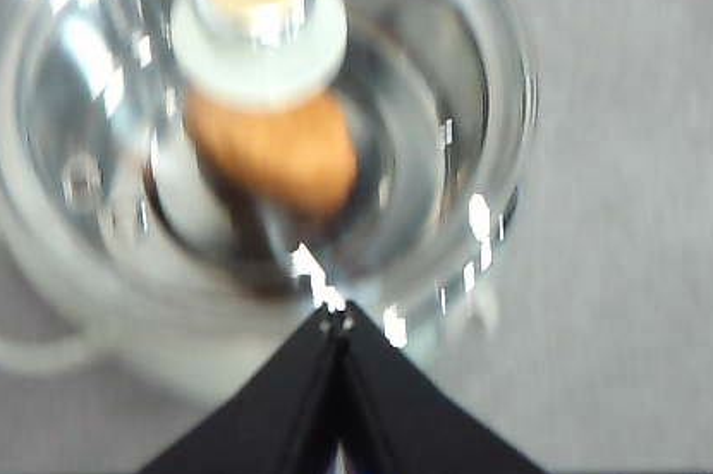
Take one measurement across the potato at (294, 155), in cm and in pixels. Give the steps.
True span ≈ 7.7 cm
Edge pixels: (201, 154), (355, 156)
Span in pixels = √((355 − 201)² + (156 − 154)²) = 154 px
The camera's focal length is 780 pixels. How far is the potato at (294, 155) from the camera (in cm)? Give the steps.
Depth = focal length × true span ÷ span in pixels = 780 × 7.7 ÷ 154 = 39.0 cm
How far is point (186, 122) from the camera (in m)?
0.386
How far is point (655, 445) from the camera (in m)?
0.418
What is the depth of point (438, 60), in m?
0.411
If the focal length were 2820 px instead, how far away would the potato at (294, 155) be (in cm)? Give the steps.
Depth = focal length × true span ÷ span in pixels = 2820 × 7.7 ÷ 154 = 141.0 cm
